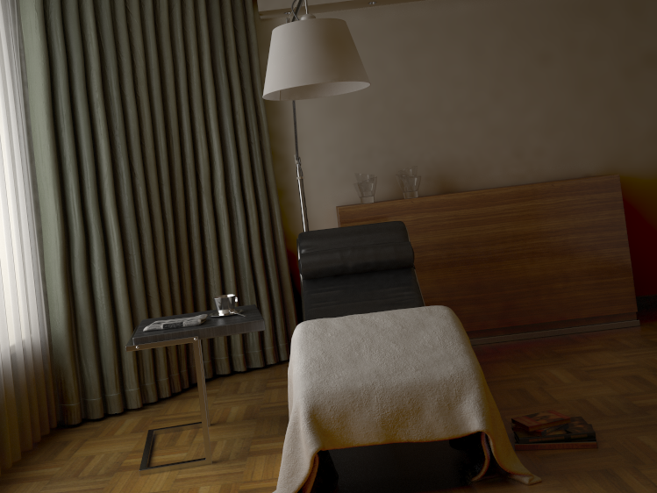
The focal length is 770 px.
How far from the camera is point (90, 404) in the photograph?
389 cm

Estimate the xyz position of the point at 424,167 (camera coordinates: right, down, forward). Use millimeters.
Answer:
(626, -511, 5021)

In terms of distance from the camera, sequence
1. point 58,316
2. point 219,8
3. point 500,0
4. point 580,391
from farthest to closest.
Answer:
point 500,0 > point 219,8 > point 58,316 > point 580,391

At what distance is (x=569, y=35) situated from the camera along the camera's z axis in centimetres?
498

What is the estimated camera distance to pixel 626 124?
5.02 metres

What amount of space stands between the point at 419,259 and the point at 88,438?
2073mm

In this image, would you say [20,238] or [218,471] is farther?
[20,238]

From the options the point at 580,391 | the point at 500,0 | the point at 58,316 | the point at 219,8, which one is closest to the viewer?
the point at 580,391

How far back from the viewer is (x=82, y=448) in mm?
3483

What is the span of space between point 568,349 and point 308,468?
226 centimetres

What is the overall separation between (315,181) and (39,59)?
1.94m

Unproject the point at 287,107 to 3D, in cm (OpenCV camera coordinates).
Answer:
(-27, -90, 498)

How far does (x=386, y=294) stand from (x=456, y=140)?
163 cm

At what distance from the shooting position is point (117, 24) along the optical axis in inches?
159

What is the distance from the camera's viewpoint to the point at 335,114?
16.4 feet

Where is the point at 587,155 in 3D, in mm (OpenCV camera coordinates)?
(1675, -590, 5032)

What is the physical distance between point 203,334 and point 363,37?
263 cm

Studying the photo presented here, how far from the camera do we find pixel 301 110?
16.4ft

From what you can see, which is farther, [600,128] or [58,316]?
[600,128]

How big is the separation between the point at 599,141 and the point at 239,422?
2.97 meters

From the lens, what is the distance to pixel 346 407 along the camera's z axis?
2.53m

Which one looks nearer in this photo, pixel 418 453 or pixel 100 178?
pixel 418 453

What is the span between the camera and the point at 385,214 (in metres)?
4.60
